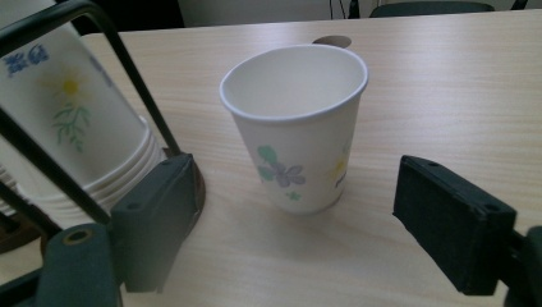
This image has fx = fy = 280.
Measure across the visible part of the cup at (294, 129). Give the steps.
Real size ≈ 6.0 cm
Endpoints: (248, 152), (360, 98)
Size in the image = √((360 − 248)² + (152 − 98)²) = 124 px
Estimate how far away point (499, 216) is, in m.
0.061
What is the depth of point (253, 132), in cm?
12.5
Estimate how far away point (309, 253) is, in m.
0.152
